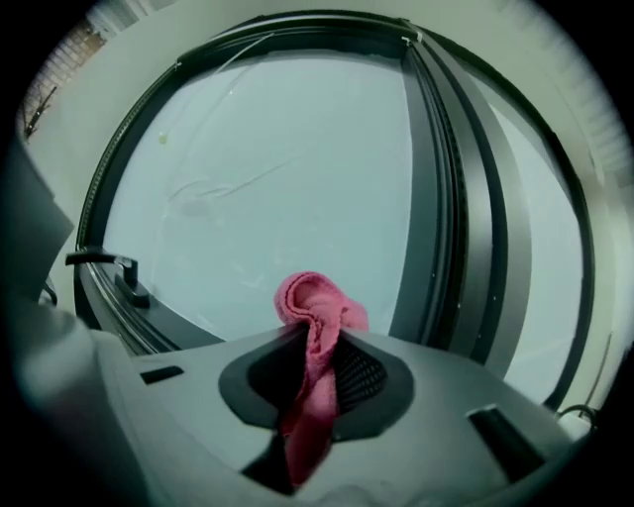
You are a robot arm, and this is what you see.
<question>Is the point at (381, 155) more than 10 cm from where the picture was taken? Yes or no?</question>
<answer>yes</answer>
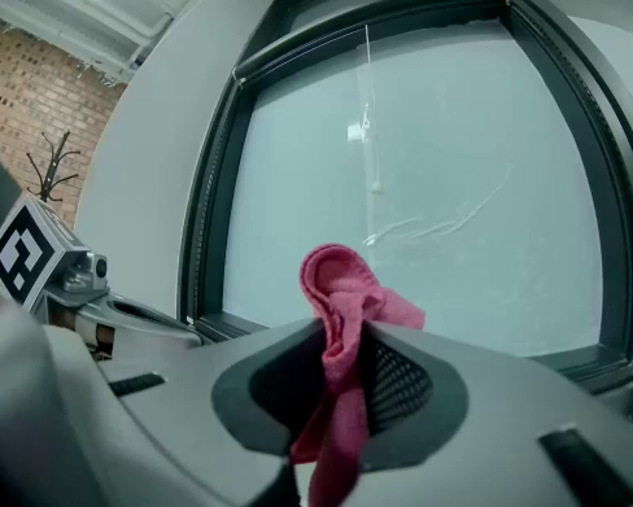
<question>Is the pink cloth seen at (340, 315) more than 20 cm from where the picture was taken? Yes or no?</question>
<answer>no</answer>
